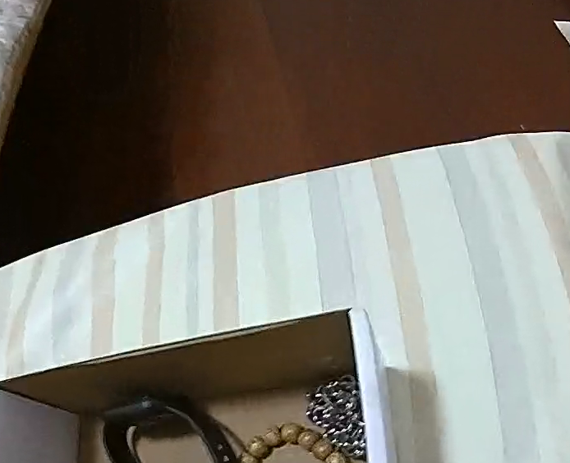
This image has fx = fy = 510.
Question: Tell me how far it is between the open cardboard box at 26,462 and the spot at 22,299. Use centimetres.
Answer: 14.3

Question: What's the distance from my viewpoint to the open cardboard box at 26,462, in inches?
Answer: 8.4

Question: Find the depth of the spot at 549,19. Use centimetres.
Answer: 93.5

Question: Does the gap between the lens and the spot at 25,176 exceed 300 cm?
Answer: Nope.

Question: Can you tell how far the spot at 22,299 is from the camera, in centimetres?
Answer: 32.4

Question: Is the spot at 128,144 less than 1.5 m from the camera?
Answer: Yep.

